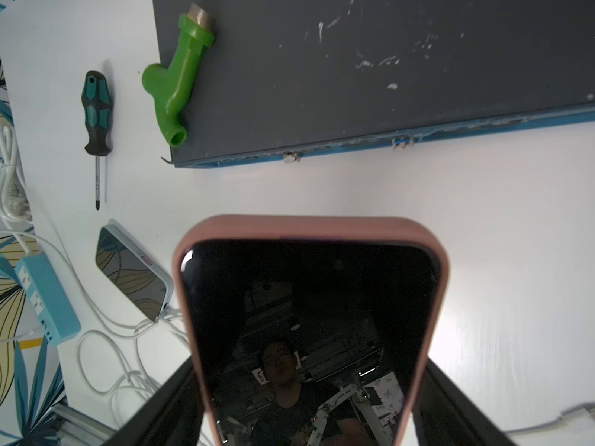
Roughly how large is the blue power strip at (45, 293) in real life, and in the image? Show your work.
True size ≈ 16.1 cm
Edge pixels: (27, 257), (67, 339)
Size in the image = √((67 - 27)² + (339 - 257)²) = 91 px
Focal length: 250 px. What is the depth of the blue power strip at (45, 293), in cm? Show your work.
Distance from the camera = focal length × true size / size in the image = 250 × 16.1 / 91 = 44.2 cm
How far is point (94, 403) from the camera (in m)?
0.48
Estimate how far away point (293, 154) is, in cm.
22.7
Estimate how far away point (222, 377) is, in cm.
8.2
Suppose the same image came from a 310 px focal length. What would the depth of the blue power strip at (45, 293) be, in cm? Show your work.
Distance from the camera = focal length × true size / size in the image = 310 × 16.1 / 91 = 54.8 cm
